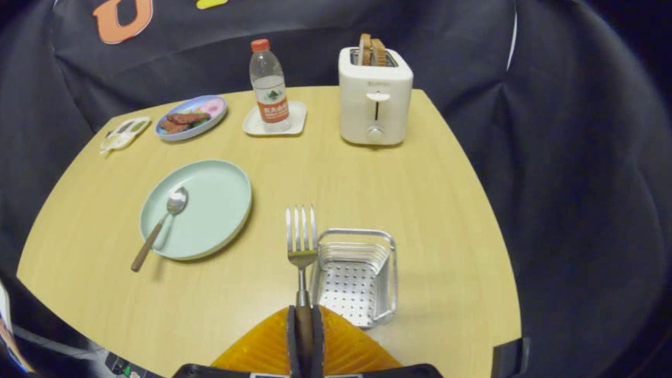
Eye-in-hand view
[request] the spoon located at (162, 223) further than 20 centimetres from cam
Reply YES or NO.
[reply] YES
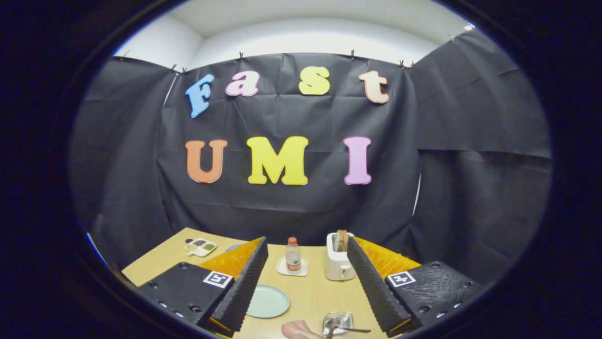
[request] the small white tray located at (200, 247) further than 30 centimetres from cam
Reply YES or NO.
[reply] YES
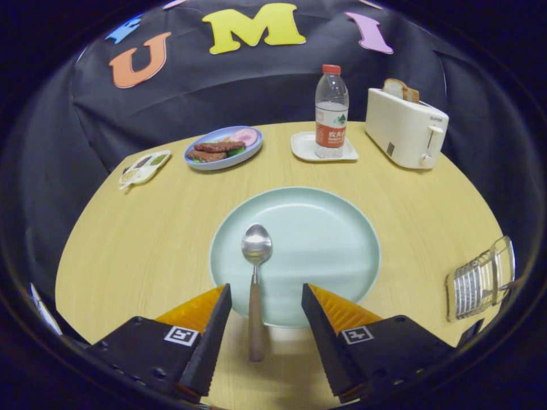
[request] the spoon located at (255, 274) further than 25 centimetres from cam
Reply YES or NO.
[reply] NO
